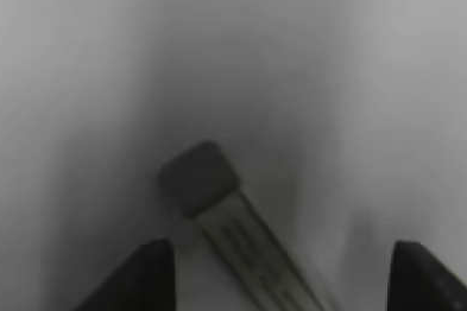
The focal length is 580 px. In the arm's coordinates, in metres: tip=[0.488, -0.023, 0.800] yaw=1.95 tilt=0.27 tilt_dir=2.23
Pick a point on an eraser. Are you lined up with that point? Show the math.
Eraser: at (251, 268)
Going straight down, the gripper lands at: (254, 230)
Error right in the picture ≈ -0.001 m
Error up in the picture ≈ -0.009 m
Picture right, in the arm's axes = (cos(yaw), sin(yaw)) = (cos(1.95), sin(1.95)) = (-0.370, 0.929)
Picture up, in the arm's axes = (-sin(yaw), cos(yaw)) = (-0.929, -0.370)
Move = error right × picture right + error up × picture up = -0.001 × (-0.370, 0.929) + (-0.009) × (-0.929, -0.370) = (0.009, 0.002) m
Goal = tip + move = (0.488, -0.023) + (0.009, 0.002) = (0.497, -0.021) m
Distance to move = √(0.009² + 0.002²) = 0.009 m
Lined up (within 0.02 m)? 0.009 < 0.02, so yes
